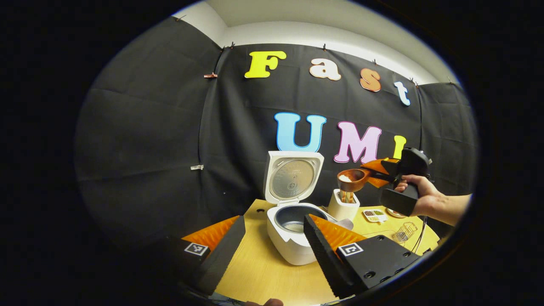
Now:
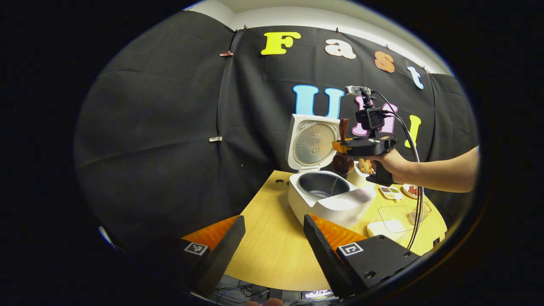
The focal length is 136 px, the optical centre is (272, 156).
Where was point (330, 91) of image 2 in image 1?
[312, 118]
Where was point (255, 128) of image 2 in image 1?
[236, 157]
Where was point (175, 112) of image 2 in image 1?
[157, 139]
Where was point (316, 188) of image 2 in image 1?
[294, 220]
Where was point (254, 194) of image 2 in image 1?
hidden
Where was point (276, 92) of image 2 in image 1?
[258, 120]
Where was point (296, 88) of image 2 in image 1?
[277, 116]
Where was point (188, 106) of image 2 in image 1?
[170, 133]
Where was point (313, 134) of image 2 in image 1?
[290, 170]
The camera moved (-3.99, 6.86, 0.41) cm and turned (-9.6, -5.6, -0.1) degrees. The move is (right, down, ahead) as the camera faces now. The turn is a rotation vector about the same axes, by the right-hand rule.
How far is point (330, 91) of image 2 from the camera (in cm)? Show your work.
In image 1: (312, 118)
Lens distortion: too large to triangulate
Estimated depth: about 72.3 cm
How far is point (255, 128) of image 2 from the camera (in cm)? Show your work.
In image 1: (236, 157)
Lens distortion: small
Without the rotation = (236, 157) rotated by (9.6, 5.6, 0.1) degrees = (250, 134)
Shift in y = 134 - 128 = 6 px, too small to triangulate
Estimated depth: about 89.0 cm
